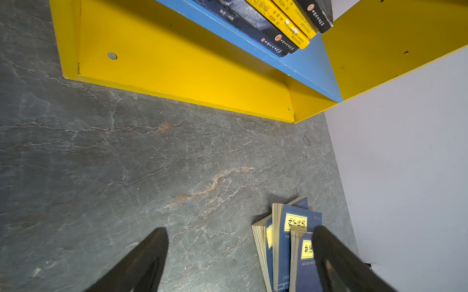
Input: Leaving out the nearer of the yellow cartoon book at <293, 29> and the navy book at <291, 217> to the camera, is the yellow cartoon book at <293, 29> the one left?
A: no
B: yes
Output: A: no
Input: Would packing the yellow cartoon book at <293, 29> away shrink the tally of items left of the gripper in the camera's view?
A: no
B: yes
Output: A: no
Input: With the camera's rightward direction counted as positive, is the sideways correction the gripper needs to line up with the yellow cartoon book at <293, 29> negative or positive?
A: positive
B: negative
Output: A: positive
